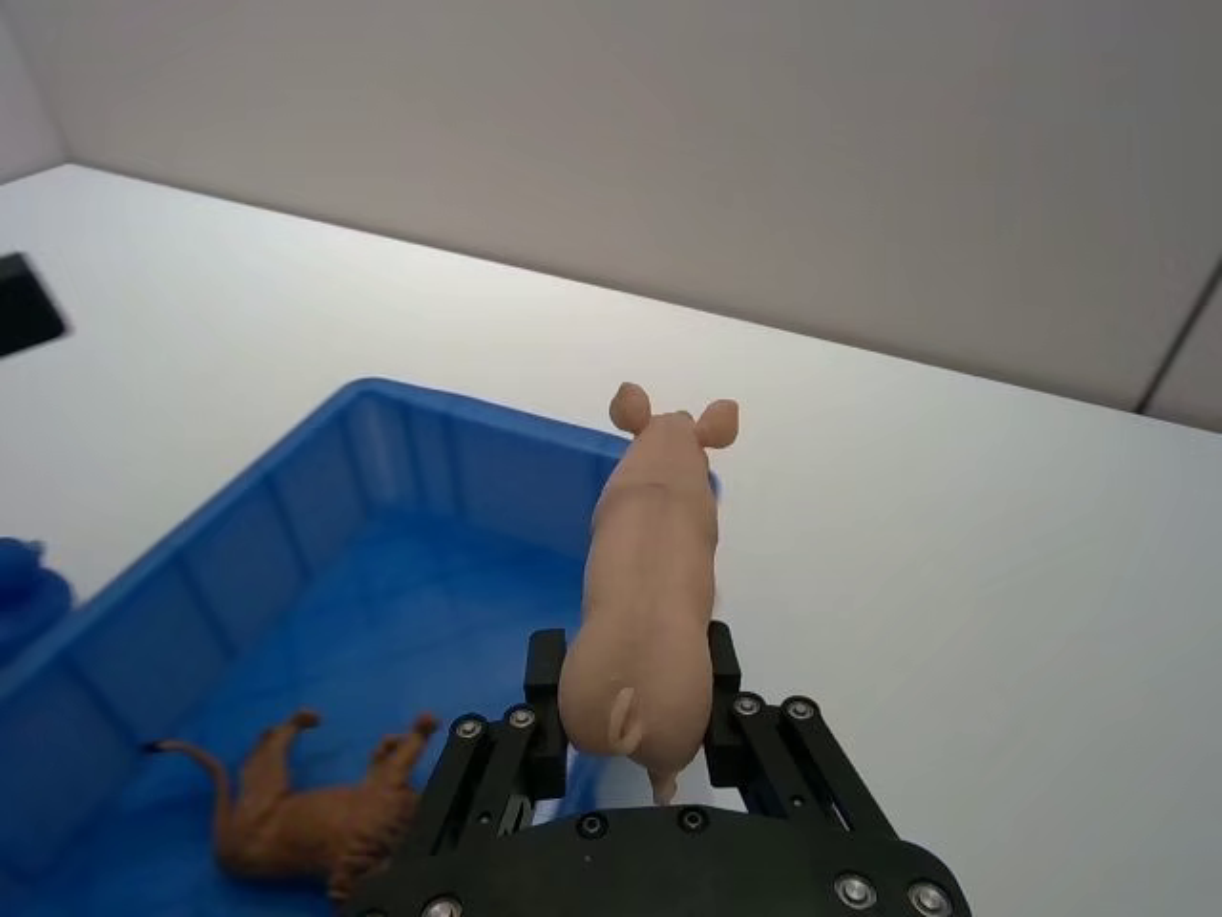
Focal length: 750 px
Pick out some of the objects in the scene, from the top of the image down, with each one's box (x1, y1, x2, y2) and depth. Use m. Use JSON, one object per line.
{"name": "blue plastic object", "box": [0, 380, 626, 917], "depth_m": 0.356}
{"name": "black plastic part", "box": [344, 623, 970, 917], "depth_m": 0.093}
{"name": "brown toy lion", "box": [149, 711, 437, 904], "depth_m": 0.229}

